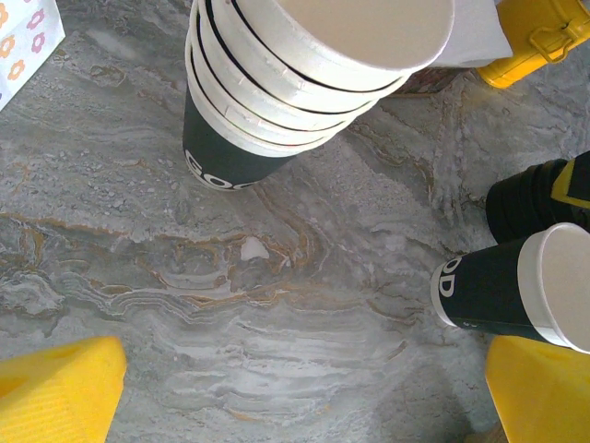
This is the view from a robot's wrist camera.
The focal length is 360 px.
Between the cup at (516, 291) and the spot at (509, 331), how far is it, in cm? 4.0 cm
please estimate depth for the spot at (509, 331)
[cm] 26.6 cm
How far is the spot at (195, 106) from the spot at (130, 168), in cm? 9.3 cm
Is the gap between the camera and the cup at (516, 291) smaller than 53 cm? yes
How far is the spot at (238, 206) from where the picture was taken, in cm? 27.1 cm
So is the spot at (130, 168) further from the camera than 20 cm, would you say? yes
How far from the spot at (238, 206) is the spot at (80, 54), in cm? 15.0 cm
